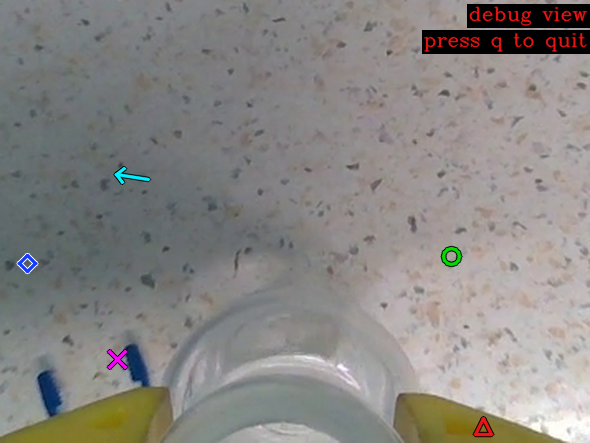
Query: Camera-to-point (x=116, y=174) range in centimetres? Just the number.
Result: 17.3
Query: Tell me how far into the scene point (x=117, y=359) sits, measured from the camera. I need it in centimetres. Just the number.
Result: 17.6
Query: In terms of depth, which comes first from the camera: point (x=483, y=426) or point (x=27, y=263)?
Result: point (x=483, y=426)
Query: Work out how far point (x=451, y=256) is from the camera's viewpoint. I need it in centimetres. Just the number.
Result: 17.3
